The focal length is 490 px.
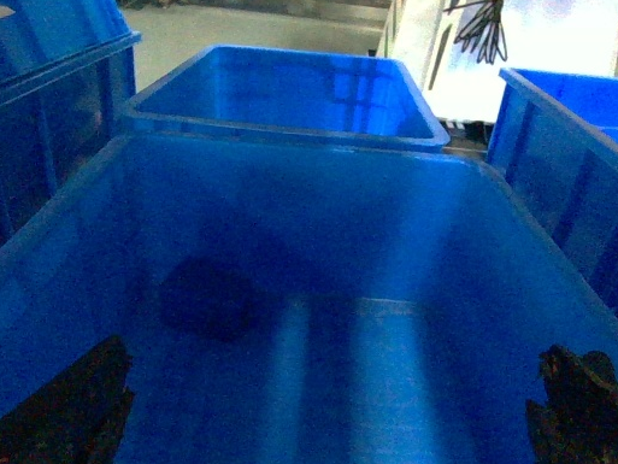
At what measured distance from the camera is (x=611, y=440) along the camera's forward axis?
7.7 cm

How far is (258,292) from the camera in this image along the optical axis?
0.487 meters

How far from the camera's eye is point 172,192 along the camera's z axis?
439mm

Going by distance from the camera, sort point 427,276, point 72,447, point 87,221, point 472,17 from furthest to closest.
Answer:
point 472,17
point 427,276
point 87,221
point 72,447

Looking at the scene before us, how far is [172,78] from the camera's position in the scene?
60.4cm

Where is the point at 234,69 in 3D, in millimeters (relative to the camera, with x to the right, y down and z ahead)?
(-126, -273, 831)

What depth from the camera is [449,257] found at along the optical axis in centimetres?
45.6

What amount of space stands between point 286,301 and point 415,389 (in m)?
0.148

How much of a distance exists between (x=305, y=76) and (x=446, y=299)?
510 mm

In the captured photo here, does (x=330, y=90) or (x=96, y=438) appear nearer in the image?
(x=96, y=438)

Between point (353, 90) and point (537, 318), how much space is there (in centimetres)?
61.5

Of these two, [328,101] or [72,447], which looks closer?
[72,447]

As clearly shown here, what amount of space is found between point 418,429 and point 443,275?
0.501ft

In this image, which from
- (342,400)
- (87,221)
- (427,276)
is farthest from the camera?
(427,276)

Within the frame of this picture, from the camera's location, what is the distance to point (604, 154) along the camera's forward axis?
19.77 inches

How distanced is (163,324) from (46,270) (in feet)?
0.565

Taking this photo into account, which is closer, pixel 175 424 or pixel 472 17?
pixel 175 424

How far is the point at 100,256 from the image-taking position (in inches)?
14.05

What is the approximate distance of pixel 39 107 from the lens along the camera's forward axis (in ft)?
1.803

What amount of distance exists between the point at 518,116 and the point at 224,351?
0.581m

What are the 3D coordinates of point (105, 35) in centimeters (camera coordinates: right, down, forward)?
(-29.4, -28.4, 71.2)

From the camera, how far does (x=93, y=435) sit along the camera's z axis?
82 millimetres

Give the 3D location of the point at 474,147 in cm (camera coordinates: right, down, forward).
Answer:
(31.6, -16.2, 95.5)
